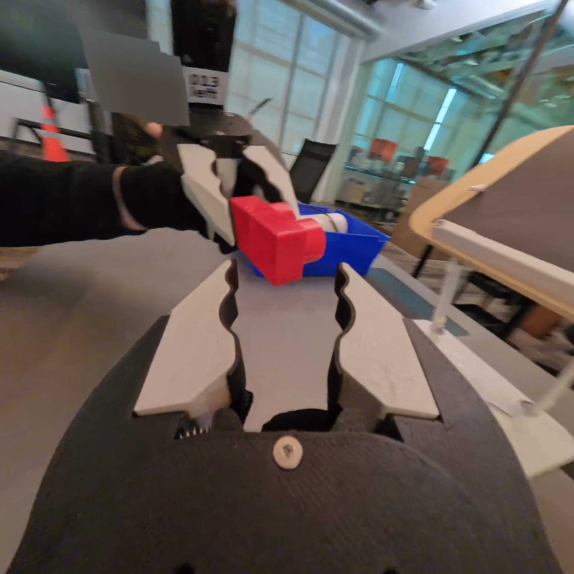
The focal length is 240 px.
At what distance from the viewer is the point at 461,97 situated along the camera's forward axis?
15.660ft

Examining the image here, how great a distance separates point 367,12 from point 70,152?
492.0 centimetres

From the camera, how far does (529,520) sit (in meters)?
0.044

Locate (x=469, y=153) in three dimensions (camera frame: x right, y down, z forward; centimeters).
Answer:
(363.8, -265.6, 479.3)

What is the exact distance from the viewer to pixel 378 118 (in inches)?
189.30

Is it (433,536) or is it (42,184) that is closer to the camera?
(433,536)

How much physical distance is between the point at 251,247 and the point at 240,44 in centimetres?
543.3

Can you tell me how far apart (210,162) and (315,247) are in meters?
0.112

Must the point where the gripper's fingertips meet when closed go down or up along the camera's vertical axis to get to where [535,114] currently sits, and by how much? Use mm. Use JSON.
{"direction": "up", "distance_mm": 2723}

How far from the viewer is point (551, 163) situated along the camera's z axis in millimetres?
295

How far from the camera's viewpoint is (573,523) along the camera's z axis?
20.3cm

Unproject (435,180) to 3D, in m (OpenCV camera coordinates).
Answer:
(1.857, -1.333, 3.020)

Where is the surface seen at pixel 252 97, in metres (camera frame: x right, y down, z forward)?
(-0.614, -3.398, 4.321)

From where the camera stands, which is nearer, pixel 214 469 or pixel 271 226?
pixel 214 469

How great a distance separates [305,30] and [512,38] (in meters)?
3.017

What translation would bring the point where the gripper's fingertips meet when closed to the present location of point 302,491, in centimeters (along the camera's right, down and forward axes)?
(0.3, 5.2, -10.8)

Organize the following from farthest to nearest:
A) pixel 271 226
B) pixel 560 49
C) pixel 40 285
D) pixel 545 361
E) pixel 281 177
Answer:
pixel 560 49 → pixel 545 361 → pixel 40 285 → pixel 281 177 → pixel 271 226

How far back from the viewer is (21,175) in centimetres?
25.5

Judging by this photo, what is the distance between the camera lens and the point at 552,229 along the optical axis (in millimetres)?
241

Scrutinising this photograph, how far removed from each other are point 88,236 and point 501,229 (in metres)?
0.484

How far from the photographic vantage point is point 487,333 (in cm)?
45.8

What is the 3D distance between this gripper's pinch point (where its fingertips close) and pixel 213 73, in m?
0.180

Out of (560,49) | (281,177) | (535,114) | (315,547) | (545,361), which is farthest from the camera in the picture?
(535,114)

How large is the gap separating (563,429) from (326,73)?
5.879 meters

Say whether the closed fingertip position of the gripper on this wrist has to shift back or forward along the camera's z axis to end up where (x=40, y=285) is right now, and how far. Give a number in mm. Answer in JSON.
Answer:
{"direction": "forward", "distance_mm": 153}

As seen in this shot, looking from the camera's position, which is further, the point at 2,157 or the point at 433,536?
the point at 2,157

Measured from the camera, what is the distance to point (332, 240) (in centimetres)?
45.5
